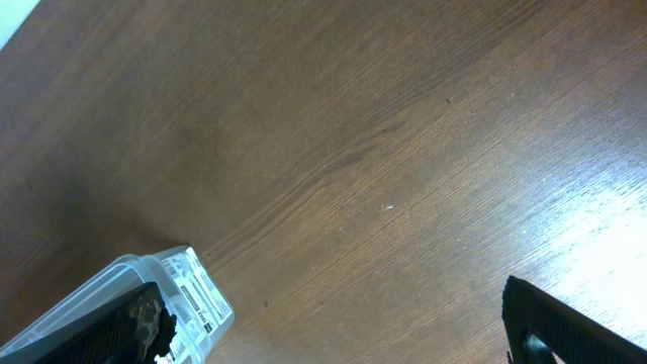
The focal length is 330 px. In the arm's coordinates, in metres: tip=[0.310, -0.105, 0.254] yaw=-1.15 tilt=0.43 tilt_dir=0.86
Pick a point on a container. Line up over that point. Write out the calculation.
Container: pixel (172, 268)
Spot straight below the gripper: (368, 203)
Offset right in the picture ≈ -0.198 m
Offset up in the picture ≈ -0.068 m
Picture right, in the arm's axes = (cos(yaw), sin(yaw)) = (cos(-1.15), sin(-1.15)) = (0.408, -0.913)
Picture up, in the arm's axes = (-sin(yaw), cos(yaw)) = (0.913, 0.408)
Move = offset right × picture right + offset up × picture up = -0.198 × (0.408, -0.913) + (-0.068) × (0.913, 0.408) = (-0.143, 0.153) m
New position = tip + move = (0.310, -0.105) + (-0.143, 0.153) = (0.167, 0.048) m
Distance to move = √((-0.143)² + 0.153²) = 0.209 m
Already lined up (within 0.02 m)? 0.209 ≥ 0.02, so no
